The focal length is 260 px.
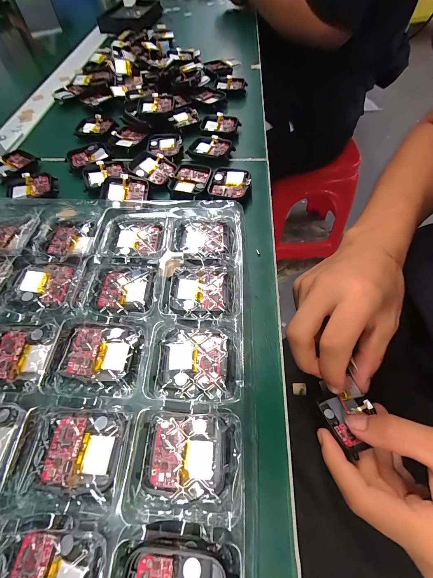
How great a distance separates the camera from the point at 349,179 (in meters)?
0.814

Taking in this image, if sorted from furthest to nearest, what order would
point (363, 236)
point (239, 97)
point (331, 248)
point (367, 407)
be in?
point (331, 248)
point (239, 97)
point (363, 236)
point (367, 407)

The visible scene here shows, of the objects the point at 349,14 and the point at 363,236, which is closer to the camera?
the point at 363,236

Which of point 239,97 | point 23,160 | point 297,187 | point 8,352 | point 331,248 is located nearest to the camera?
point 8,352

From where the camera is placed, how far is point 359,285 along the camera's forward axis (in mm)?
186

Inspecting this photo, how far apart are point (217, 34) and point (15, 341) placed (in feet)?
2.236

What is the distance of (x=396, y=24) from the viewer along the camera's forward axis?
0.524m

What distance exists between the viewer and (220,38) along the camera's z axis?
0.549m

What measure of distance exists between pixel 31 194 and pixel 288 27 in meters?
0.588

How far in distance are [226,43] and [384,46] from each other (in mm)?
330

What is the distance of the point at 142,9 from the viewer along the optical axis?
0.542 meters

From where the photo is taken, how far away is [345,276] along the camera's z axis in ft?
0.648

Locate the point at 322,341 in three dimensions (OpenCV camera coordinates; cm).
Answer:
(7.5, 3.7, 18.6)

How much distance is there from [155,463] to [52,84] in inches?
20.48

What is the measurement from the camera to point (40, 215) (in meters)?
0.217

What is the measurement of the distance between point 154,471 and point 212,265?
5.07 inches

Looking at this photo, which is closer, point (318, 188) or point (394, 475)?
point (394, 475)

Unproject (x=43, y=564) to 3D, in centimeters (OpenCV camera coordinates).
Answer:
(-7.8, 12.4, 11.8)

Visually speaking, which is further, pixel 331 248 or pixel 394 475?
pixel 331 248

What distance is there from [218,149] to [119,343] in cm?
22.8

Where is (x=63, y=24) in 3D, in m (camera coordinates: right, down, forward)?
(-0.630, -1.090, 1.087)

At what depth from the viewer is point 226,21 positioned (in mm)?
559

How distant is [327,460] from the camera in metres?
0.179
